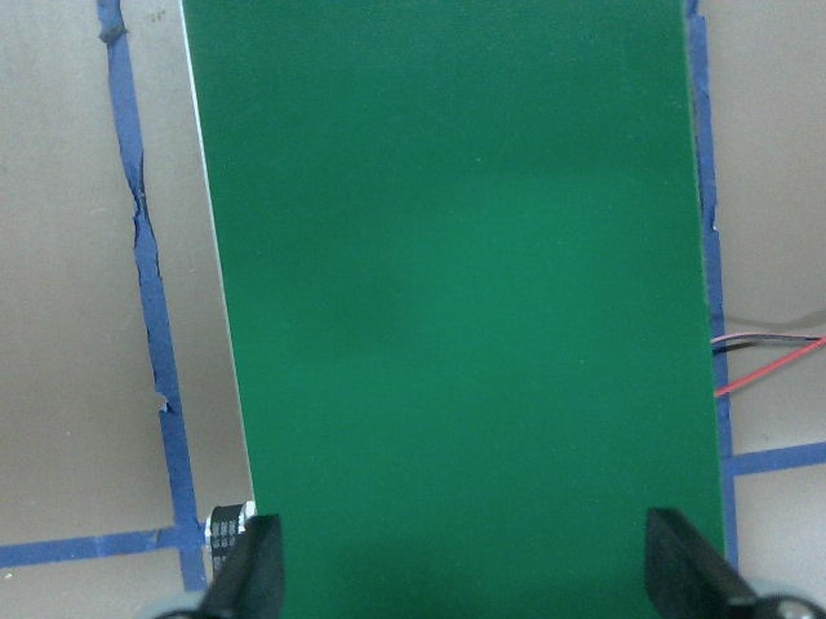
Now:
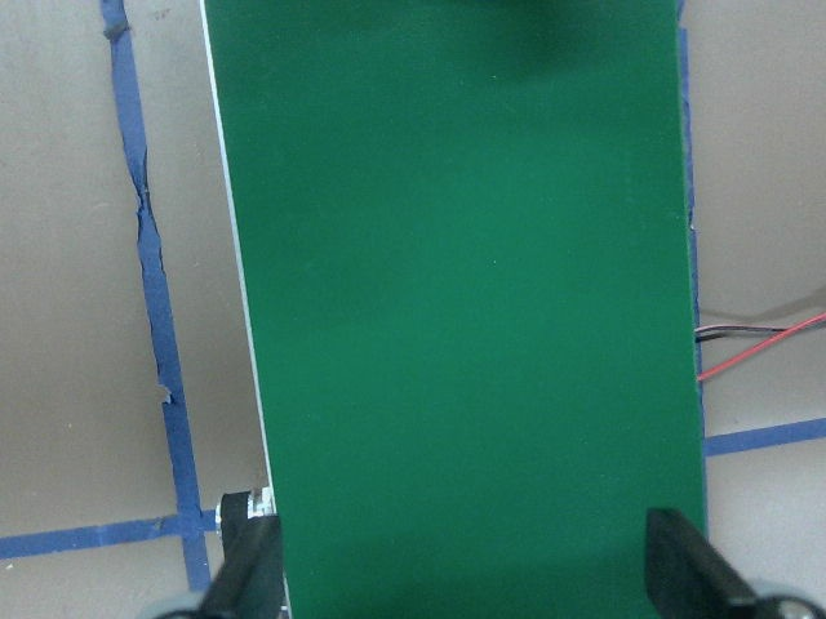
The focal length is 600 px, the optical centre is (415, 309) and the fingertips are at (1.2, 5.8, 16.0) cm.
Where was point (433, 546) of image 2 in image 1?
[433, 560]
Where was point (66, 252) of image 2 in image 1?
[65, 257]
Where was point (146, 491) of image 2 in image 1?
[143, 503]
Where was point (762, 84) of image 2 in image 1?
[788, 75]
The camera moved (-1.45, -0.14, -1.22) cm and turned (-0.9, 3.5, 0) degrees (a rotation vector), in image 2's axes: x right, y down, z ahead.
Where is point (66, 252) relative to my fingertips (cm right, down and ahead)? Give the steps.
Same point in image 1: (65, 257)
Lens distortion: small
Corrected for the turn = (65, 257) rotated by (0.9, -3.5, 0) degrees = (13, 245)
Disparity in x = 13 - 66 = -53 px
Pixels from centre = 13 - 415 = -402 px
Depth = (focal length * move right - pixels from centre * move ahead) / disparity = (600 * (-1.45) - (-402) * (-1.22)) / (-53) = (-870 - 490.44) / (-53) = -1360.44 / (-53) = 25.7 cm
Right of the camera = (x - centre x) * depth / focal length = (66 - 415) * 25.7 / 600 = -14.9 cm
Down from the camera = (y - centre y) * depth / focal length = (252 - 309) * 25.7 / 600 = -2.4 cm
From the fingertips = (right, down, depth) - fingertips = (-14.9, -2.4, 25.7) - (1.2, 5.8, 16.0) = (-16.1, -8.2, 9.7) cm
Between the fingers? no
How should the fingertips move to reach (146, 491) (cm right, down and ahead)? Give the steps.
Same point in image 1: (143, 503)
Lens distortion: small
Corrected for the turn = (143, 503) rotated by (0.9, -3.5, 0) degrees = (99, 498)
Disparity in x = 99 - 146 = -47 px
Pixels from centre = 99 - 415 = -316 px
Depth = (focal length * move right - pixels from centre * move ahead) / disparity = (600 * (-1.45) - (-316) * (-1.22)) / (-47) = (-870 - 385.52) / (-47) = -1255.52 / (-47) = 26.7 cm
Right of the camera = (x - centre x) * depth / focal length = (146 - 415) * 26.7 / 600 = -12.0 cm
Down from the camera = (y - centre y) * depth / focal length = (491 - 309) * 26.7 / 600 = 8.1 cm
From the fingertips = (right, down, depth) - fingertips = (-12.0, 8.1, 26.7) - (1.2, 5.8, 16.0) = (-13.2, 2.3, 10.7) cm
Between the fingers? no
